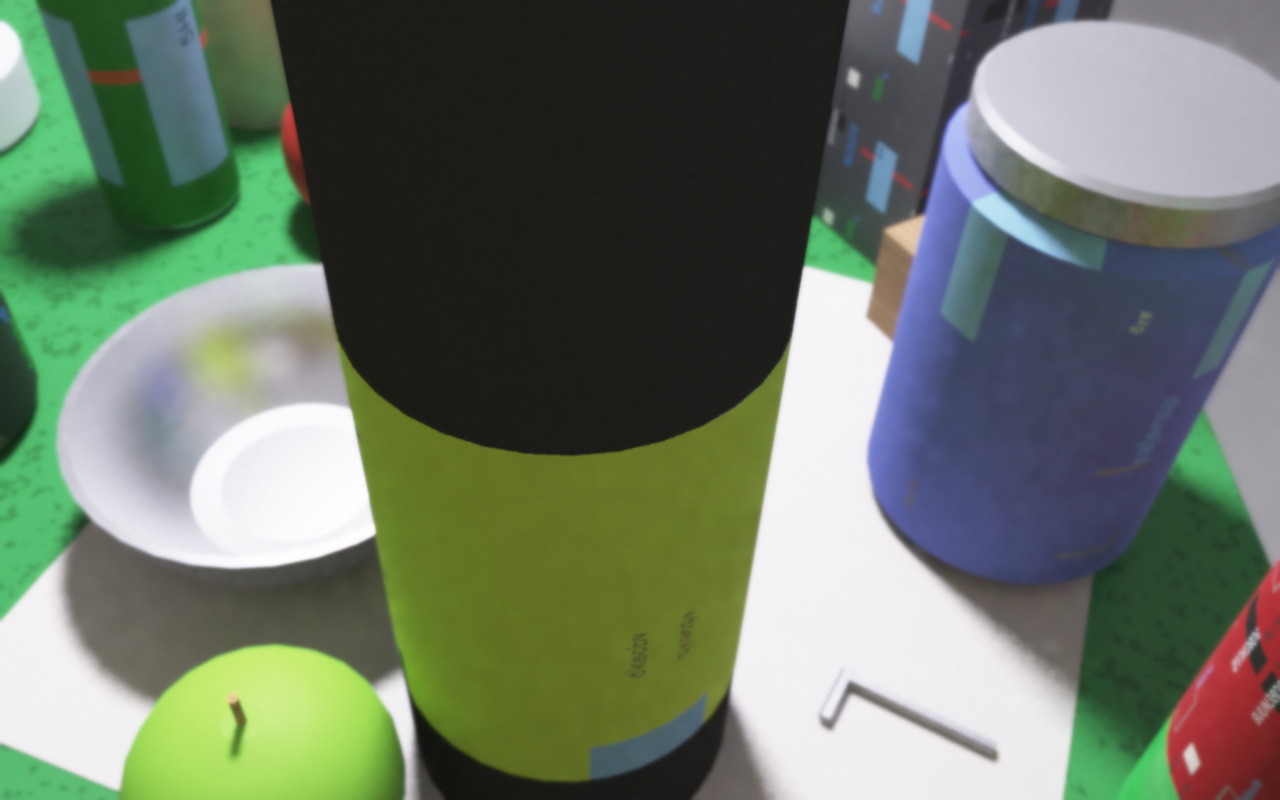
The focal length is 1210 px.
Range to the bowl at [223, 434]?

Depth: 40.1 centimetres.

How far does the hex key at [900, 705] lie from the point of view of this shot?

34.2 centimetres or so.

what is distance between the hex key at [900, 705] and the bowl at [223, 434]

I'd say 23.2 centimetres.

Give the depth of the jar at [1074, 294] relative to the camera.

Depth: 29.1 centimetres.

